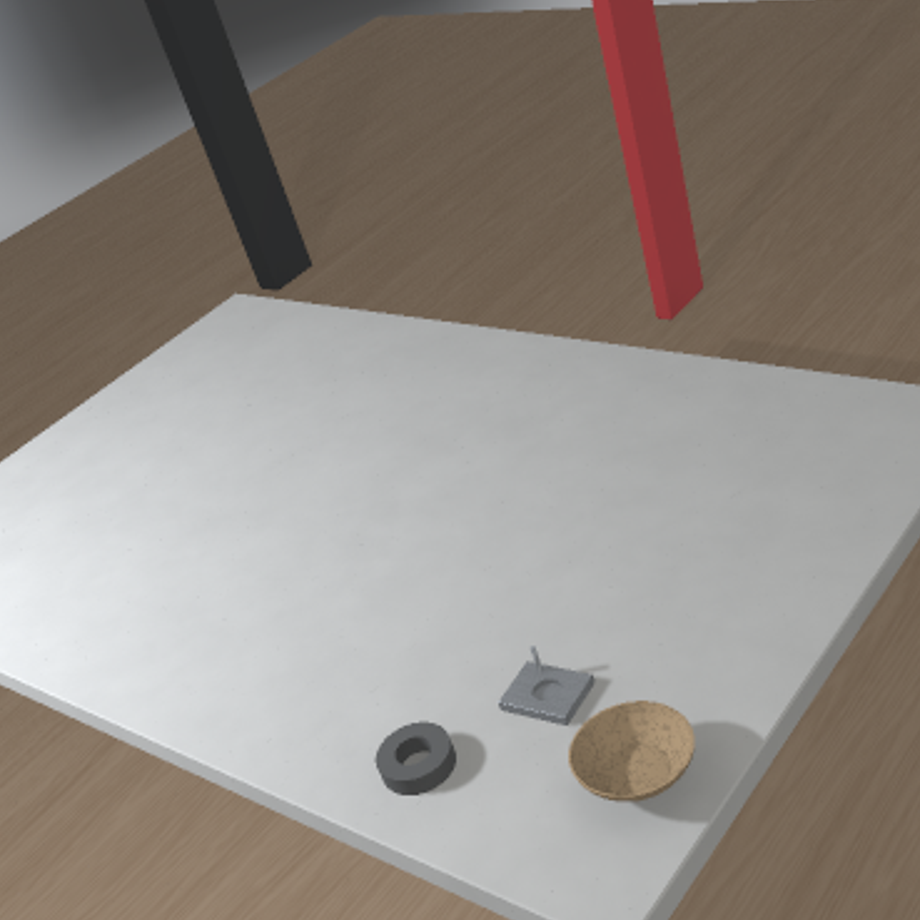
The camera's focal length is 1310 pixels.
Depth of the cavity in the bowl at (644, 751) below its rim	27 mm
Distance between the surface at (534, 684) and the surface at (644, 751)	134 mm
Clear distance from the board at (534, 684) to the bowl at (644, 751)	45 mm
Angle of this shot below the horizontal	32°
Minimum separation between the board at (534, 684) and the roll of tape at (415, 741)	54 mm
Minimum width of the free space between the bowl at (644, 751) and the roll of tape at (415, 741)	112 mm
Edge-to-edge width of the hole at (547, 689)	27 mm
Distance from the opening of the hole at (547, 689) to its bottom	6 mm
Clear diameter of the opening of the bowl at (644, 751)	97 mm
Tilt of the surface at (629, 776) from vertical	90°
